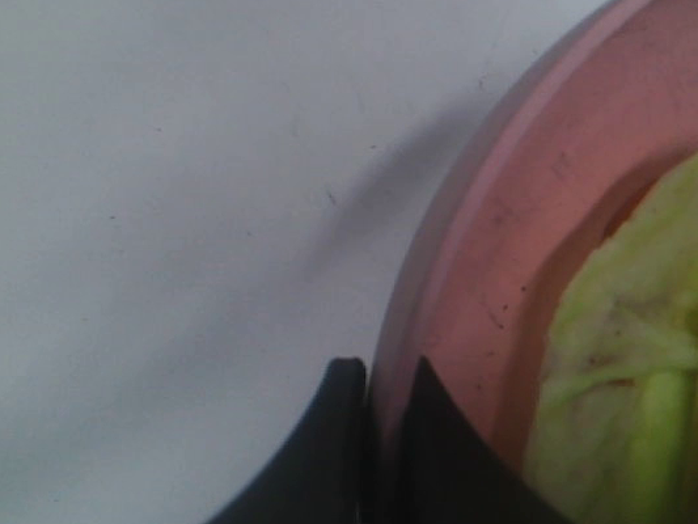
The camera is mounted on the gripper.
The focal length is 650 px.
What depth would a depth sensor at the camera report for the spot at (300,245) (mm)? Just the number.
242

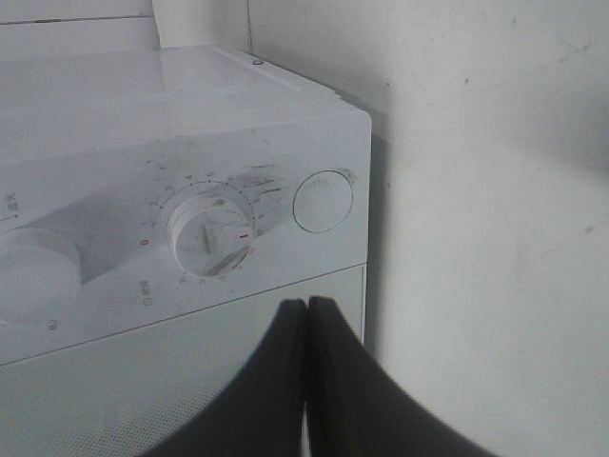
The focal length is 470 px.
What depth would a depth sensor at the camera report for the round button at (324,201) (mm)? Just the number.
250

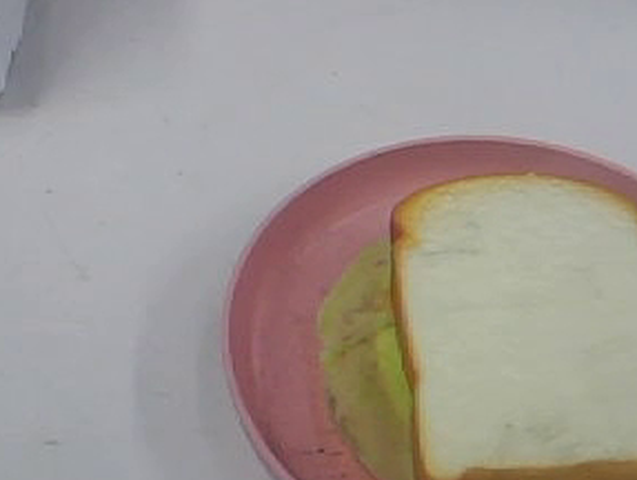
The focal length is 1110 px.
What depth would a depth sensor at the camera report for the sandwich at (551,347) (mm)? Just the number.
373

